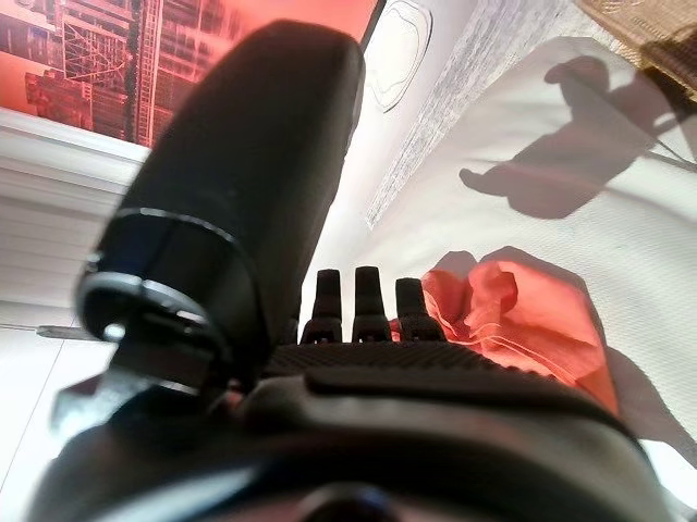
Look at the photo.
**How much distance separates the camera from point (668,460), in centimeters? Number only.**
21.5

